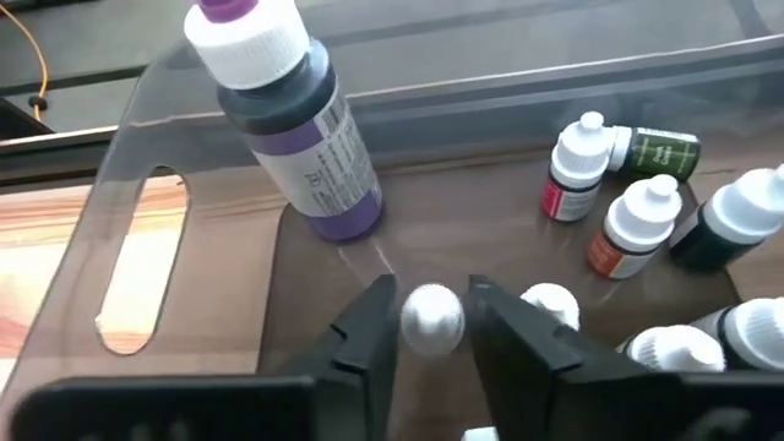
lateral delta fingertips to the purple bottle @ [295, 123]
No need to be exact.
41 mm to the left
Along the approach axis, how far is the purple bottle @ [295, 123] ahead of the jaws? No need to be exact.
approximately 23 mm
